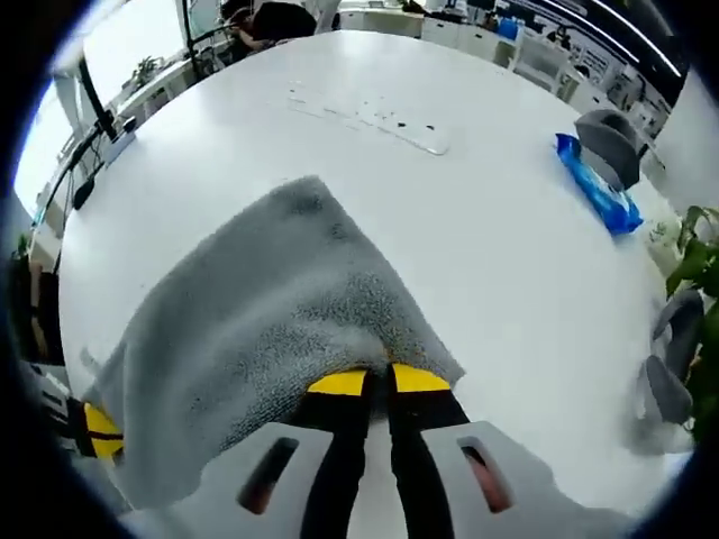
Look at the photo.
measured depth of point x=484, y=410	11.8 centimetres.
measured depth of point x=474, y=90	30.8 centimetres.
camera-to-point x=470, y=155 distance	21.7 centimetres.
